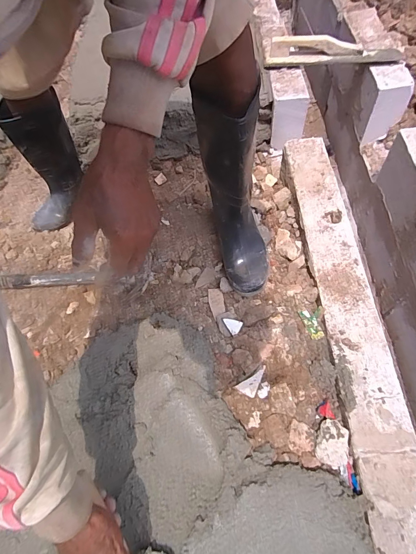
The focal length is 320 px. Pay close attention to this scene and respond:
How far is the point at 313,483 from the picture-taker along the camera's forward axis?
0.49 metres

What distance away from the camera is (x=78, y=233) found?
328 mm

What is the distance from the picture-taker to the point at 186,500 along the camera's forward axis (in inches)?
19.05

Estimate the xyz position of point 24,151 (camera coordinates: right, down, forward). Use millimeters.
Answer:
(-482, -329, 829)

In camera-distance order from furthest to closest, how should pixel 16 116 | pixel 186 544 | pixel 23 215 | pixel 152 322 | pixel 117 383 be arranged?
pixel 23 215, pixel 16 116, pixel 152 322, pixel 117 383, pixel 186 544

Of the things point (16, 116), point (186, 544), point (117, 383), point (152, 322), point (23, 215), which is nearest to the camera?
point (186, 544)

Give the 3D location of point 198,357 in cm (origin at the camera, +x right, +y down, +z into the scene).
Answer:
(-1.8, 14.6, 57.3)

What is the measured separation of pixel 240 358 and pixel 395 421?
0.883ft

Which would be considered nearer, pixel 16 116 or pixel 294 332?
pixel 294 332

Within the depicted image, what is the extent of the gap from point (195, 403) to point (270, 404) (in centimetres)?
13.9

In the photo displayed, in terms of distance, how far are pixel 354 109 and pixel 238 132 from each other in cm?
87.1

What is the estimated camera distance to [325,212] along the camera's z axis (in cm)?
71.3

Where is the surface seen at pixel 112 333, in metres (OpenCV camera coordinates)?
(-0.188, 0.112, 0.624)

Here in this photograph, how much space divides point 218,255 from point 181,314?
0.556 ft

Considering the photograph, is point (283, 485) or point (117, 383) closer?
point (283, 485)

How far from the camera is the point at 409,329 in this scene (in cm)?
86.4

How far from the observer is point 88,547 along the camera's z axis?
0.35 meters

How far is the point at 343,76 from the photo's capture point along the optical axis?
1159 millimetres

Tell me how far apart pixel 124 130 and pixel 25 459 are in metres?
0.32

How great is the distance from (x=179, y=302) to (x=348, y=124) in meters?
0.96

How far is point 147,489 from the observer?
493mm

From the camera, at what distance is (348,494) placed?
0.47m
